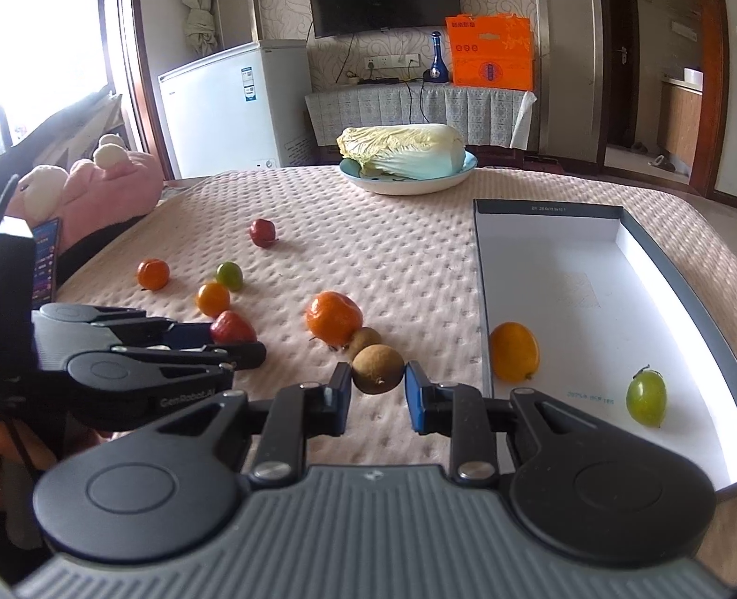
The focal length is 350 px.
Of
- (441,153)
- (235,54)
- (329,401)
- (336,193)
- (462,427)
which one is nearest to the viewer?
(462,427)

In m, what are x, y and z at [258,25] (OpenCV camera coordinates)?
(-0.787, -1.891, 1.773)

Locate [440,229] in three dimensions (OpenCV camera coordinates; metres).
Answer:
(0.079, -0.077, 0.373)

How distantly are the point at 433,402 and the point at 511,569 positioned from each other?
0.214ft

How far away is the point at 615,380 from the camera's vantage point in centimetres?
18.3

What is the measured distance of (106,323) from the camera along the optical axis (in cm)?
16.9

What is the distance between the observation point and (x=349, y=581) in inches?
1.34

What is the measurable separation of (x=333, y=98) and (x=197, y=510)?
1.99 m

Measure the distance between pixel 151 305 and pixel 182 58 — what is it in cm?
254.2

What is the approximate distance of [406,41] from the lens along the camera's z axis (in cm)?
167.3

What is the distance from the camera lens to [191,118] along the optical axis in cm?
171.2

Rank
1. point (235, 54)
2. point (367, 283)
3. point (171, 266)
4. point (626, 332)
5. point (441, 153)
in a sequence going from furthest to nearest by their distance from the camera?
point (235, 54), point (441, 153), point (171, 266), point (367, 283), point (626, 332)

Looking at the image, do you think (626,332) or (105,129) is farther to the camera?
(105,129)

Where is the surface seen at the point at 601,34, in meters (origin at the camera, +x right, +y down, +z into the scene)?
(1.325, -1.496, 1.189)

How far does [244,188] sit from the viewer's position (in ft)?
1.85

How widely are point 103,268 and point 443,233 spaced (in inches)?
18.56

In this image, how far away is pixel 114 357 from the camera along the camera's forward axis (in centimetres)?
13.4

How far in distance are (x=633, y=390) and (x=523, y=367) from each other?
7.3cm

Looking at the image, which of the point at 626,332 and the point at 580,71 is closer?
the point at 626,332

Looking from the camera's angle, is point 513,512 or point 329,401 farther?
point 329,401

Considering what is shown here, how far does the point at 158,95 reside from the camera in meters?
1.74

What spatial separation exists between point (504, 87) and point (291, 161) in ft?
4.07

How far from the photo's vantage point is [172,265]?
0.38 m
